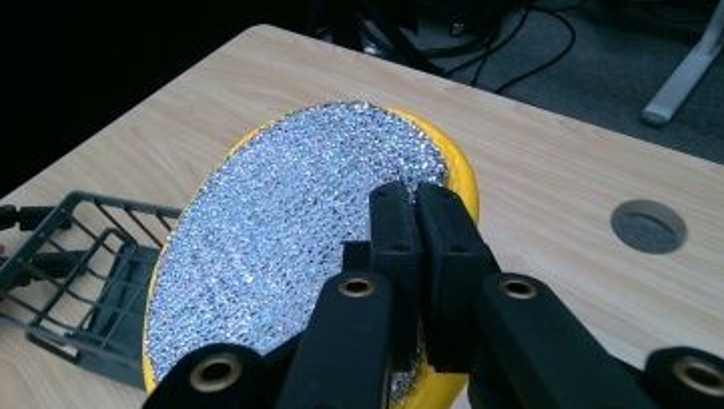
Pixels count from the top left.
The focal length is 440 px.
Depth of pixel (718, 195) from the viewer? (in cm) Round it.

32

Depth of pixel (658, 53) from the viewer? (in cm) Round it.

137

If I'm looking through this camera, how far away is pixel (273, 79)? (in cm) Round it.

52

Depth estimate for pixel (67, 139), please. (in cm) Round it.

80

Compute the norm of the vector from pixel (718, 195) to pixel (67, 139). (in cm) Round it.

94

